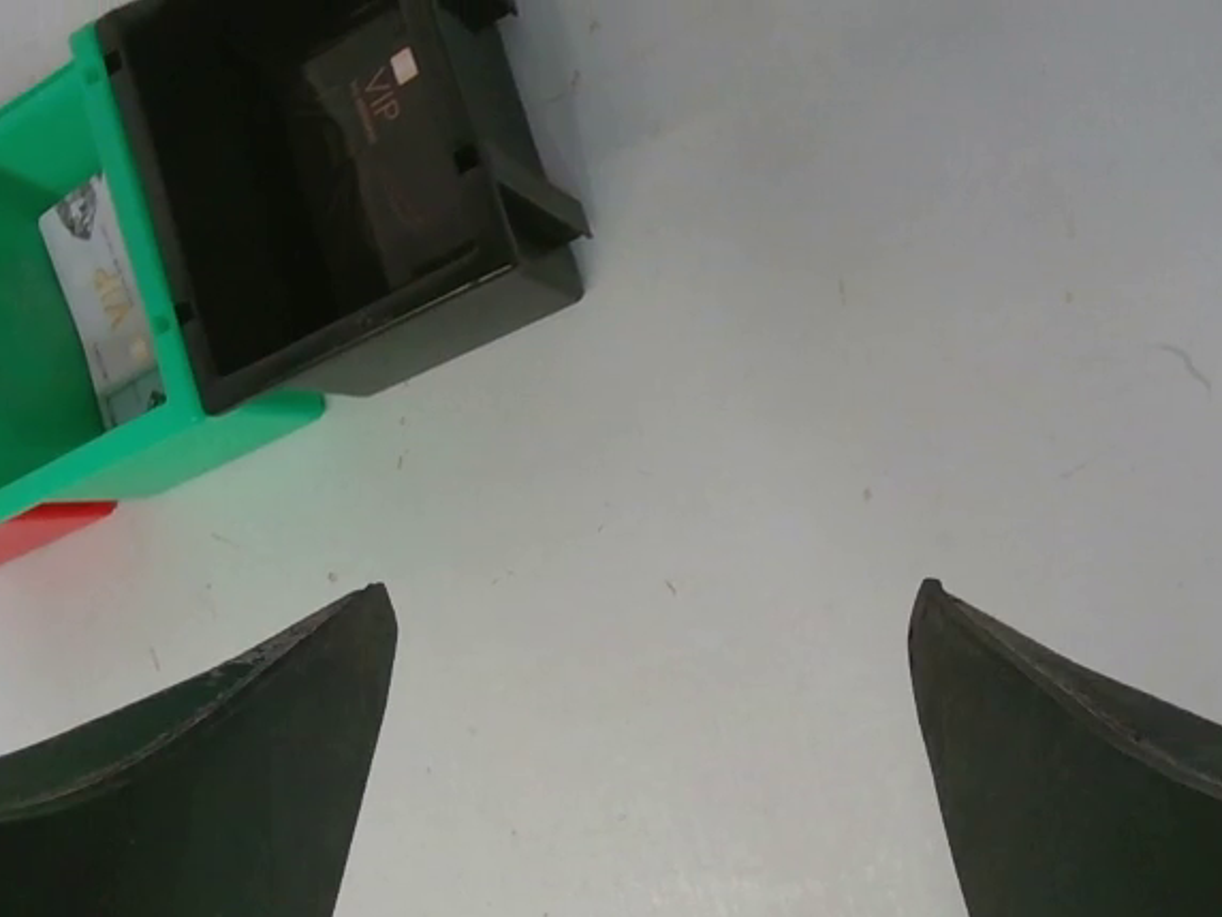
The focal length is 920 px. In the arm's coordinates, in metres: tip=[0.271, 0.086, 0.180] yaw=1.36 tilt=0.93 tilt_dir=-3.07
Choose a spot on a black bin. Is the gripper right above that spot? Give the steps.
Black bin: pixel (368, 227)
Spot straight below the gripper: (827, 555)
Error right in the image ~ -0.169 m
Error up in the image ~ 0.120 m
Image right, in the arm's axes = (cos(yaw), sin(yaw)) = (cos(1.36), sin(1.36)) = (0.209, 0.978)
Image up, in the arm's axes = (-sin(yaw), cos(yaw)) = (-0.978, 0.209)
Move = error right * image right + error up * image up = -0.169 * (0.209, 0.978) + 0.120 * (-0.978, 0.209) = (-0.153, -0.140) m
Goal = tip + move = (0.271, 0.086) + (-0.153, -0.140) = (0.118, -0.054) m
Distance to move = sqrt((-0.153)**2 + (-0.140)**2) = 0.207 m
Lined up (within 0.02 m)? 0.207 >= 0.02, so no
